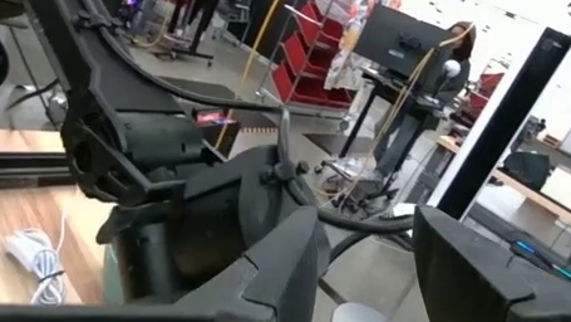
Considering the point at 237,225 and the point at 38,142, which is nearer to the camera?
the point at 237,225

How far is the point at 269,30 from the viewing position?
15.567 feet

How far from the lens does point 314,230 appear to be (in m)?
0.094

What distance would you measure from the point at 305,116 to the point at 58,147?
420.9cm

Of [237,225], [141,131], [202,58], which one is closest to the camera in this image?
[237,225]

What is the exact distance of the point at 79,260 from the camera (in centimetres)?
57.9

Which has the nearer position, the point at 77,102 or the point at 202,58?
the point at 77,102

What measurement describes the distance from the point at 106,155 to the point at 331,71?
4095 millimetres

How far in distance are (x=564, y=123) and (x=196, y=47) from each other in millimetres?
4583

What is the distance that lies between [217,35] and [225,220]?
241.76 inches

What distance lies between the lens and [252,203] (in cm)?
20.5

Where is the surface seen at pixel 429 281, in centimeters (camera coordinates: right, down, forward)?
(3.2, 2.7, 8.9)

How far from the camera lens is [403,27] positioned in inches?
117.71

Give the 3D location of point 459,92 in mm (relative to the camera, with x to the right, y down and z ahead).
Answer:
(1381, -541, 3085)

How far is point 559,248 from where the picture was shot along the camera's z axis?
2.790 metres

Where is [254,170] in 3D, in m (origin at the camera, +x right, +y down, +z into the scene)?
(-0.016, 0.005, 0.216)

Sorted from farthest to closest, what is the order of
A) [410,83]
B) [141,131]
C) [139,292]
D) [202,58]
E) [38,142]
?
1. [202,58]
2. [410,83]
3. [38,142]
4. [141,131]
5. [139,292]

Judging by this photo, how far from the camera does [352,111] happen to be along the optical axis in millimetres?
4711

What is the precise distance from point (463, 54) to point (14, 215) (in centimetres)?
308.9

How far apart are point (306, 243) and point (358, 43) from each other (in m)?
3.317

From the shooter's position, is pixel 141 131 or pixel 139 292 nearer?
pixel 139 292

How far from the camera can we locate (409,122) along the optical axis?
3.219 metres

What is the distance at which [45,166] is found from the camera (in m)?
0.710
